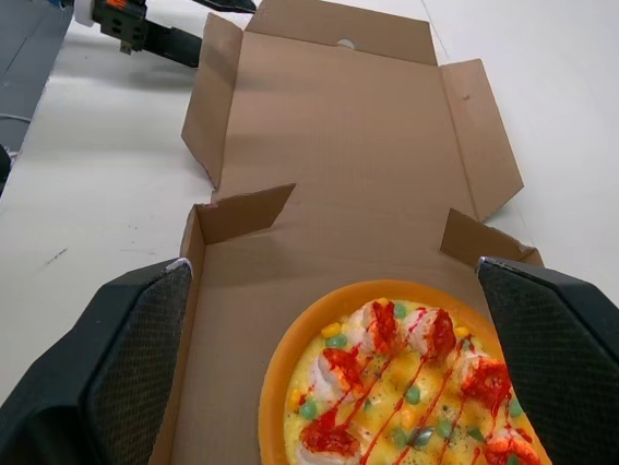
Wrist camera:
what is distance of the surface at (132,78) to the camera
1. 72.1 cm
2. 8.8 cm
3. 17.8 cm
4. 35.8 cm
4
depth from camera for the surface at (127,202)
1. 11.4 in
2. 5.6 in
1
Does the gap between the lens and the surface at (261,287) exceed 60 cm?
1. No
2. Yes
1
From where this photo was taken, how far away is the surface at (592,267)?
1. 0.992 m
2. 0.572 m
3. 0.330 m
3
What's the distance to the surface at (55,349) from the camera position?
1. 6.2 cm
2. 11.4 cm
1
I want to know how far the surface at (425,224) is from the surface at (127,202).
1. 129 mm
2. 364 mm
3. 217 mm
3
